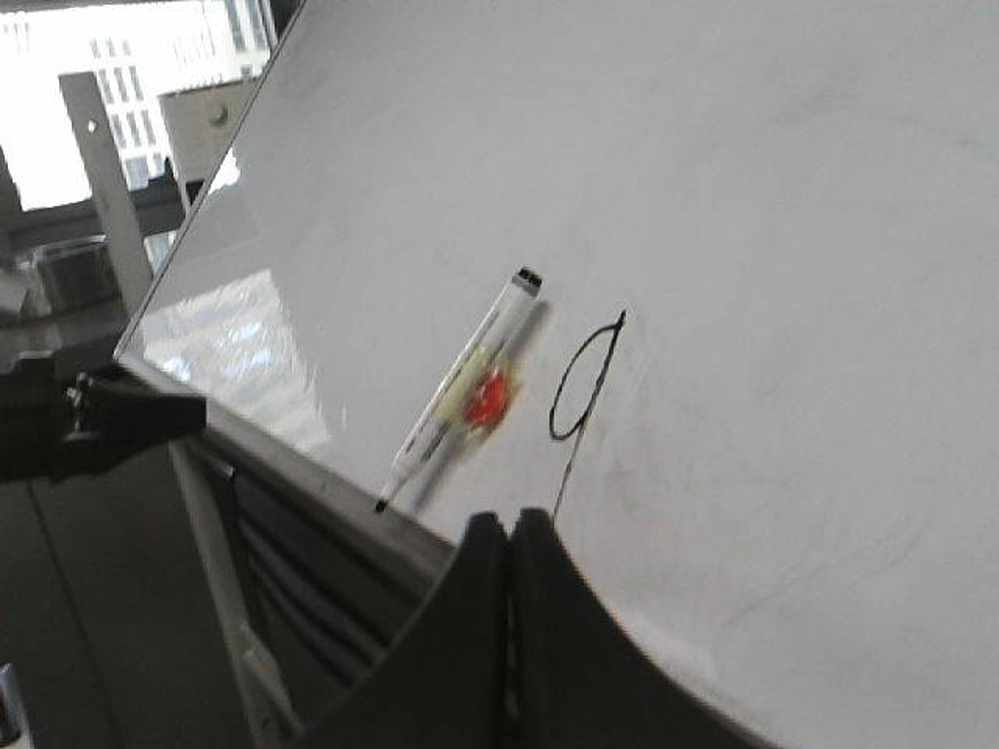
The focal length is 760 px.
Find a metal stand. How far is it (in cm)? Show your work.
Location: (110, 188)
Opposite edges: (75, 74), (141, 297)
Span in pixels = sqrt((141 - 75)^2 + (297 - 74)^2) = 233 px
Physical span ≈ 25.4 cm
Distance = focal length * physical span / span in pixels = 760 * 25.4 / 233 = 82.8 cm
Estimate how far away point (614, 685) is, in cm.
6.8
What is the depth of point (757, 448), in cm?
27.6
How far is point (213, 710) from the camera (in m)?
1.148
